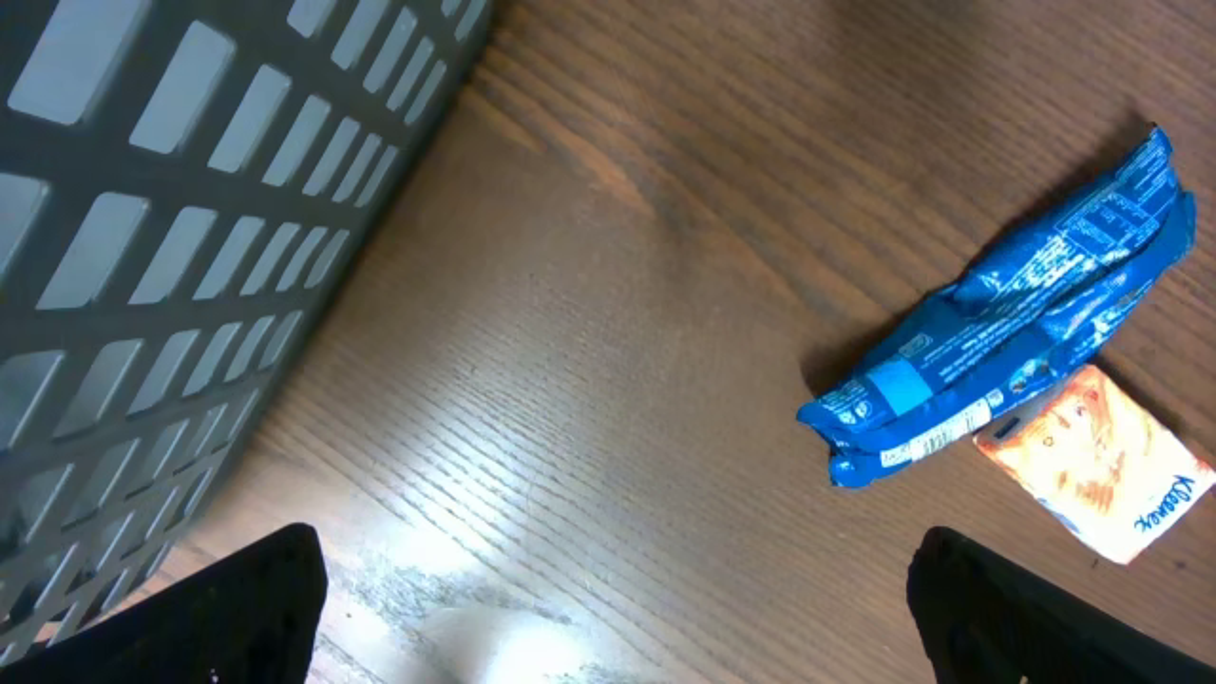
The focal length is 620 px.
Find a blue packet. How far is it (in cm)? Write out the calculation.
Pixel: (1007, 329)
Opposite edges: (970, 270), (1056, 381)
Size in the image = √((1056 - 970)² + (381 - 270)²) = 140 px
Physical size ≈ 5.7 cm
Distance = focal length · physical size / size in the image = 620 · 5.7 / 140 = 25.2 cm
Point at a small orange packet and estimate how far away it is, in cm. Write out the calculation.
Pixel: (1091, 455)
Opposite edges: (1031, 401), (1170, 525)
Size in the image = √((1170 - 1031)² + (525 - 401)²) = 186 px
Physical size ≈ 7.7 cm
Distance = focal length · physical size / size in the image = 620 · 7.7 / 186 = 25.7 cm
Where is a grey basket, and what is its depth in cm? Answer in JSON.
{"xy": [217, 126], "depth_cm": 13.3}
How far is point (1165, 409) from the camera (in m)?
0.278
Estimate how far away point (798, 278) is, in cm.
28.0
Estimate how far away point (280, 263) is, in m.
0.201
